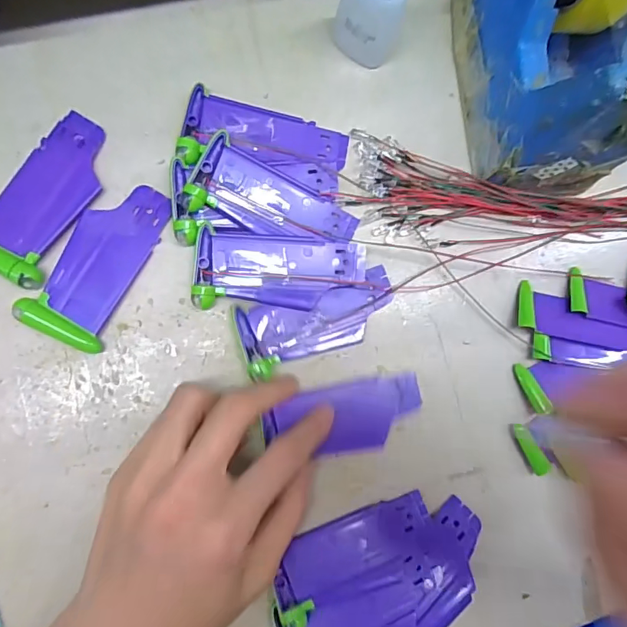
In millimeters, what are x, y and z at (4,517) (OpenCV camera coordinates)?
(-151, 99, 219)

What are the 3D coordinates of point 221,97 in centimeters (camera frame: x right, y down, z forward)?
(-5.1, -11.9, 25.2)

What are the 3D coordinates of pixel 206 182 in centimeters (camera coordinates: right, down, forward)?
(-5.5, -6.7, 23.6)

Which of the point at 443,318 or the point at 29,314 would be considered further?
the point at 443,318

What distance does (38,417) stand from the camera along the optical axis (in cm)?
22.7

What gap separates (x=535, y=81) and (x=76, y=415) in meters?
0.28

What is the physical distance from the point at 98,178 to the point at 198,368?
114 millimetres

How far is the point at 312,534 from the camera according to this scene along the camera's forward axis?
24.1 cm

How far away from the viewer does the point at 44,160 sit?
236mm

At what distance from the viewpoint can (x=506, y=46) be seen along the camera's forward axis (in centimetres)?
24.1

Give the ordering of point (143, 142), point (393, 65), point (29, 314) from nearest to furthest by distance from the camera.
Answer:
1. point (29, 314)
2. point (143, 142)
3. point (393, 65)

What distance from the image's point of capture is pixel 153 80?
9.88 inches

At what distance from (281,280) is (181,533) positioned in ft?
0.43

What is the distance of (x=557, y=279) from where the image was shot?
0.910ft

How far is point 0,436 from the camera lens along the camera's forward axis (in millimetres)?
223

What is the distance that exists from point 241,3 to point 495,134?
0.16 m

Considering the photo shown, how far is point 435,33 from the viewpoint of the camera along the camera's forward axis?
0.28 metres

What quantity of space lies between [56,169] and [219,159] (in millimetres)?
85

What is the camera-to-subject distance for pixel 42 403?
22.7 centimetres

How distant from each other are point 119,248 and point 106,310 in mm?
33

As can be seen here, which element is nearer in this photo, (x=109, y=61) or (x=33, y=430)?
(x=33, y=430)

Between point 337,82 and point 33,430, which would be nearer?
point 33,430

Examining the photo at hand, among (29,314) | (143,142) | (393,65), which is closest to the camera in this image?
(29,314)
